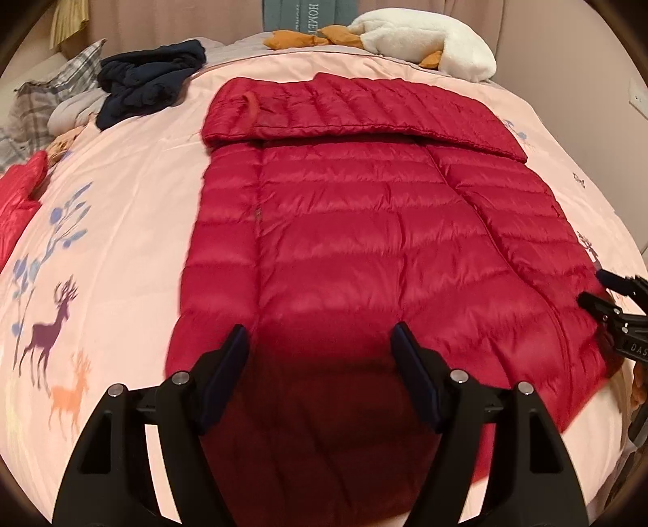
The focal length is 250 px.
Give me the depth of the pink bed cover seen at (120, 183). The camera is 24.6 cm from the pink bed cover seen at (120, 183).
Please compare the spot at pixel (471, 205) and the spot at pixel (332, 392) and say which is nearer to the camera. The spot at pixel (332, 392) is nearer.
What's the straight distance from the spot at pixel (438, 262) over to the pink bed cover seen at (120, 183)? I get 37.7 cm.
